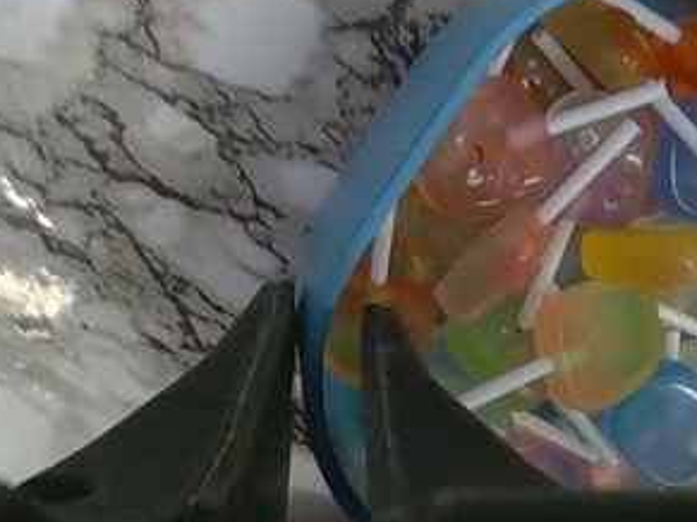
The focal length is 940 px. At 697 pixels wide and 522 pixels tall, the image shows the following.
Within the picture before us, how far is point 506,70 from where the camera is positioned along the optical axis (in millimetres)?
154

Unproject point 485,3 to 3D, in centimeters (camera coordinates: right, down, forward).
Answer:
(2.3, -4.3, 15.5)

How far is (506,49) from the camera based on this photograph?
150mm

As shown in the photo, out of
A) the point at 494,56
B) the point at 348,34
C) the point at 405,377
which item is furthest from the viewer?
the point at 348,34

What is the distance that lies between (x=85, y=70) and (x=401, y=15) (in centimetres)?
5.4

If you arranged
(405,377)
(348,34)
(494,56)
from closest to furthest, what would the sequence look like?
(405,377)
(494,56)
(348,34)

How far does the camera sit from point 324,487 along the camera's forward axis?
7.15 inches

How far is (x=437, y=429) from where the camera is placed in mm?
96

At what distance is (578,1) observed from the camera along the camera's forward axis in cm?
15.2

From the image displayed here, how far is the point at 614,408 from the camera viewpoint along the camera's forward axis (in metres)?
0.17

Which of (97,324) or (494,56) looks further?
(97,324)

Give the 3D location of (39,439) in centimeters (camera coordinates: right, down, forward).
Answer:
(-5.6, 3.2, 17.5)

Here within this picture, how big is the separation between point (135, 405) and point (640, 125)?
4.06 inches

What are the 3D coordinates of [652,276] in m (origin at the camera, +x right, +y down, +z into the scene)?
(0.053, 0.003, 0.162)

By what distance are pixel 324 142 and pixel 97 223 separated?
0.04m

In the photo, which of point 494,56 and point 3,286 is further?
point 3,286

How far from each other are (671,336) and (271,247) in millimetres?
73

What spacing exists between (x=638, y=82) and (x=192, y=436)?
103 millimetres

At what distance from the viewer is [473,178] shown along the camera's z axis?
0.509 ft

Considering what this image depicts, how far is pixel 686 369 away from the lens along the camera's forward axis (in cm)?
16.8

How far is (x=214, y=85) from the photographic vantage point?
0.16 meters

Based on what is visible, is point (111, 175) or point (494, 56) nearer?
point (494, 56)
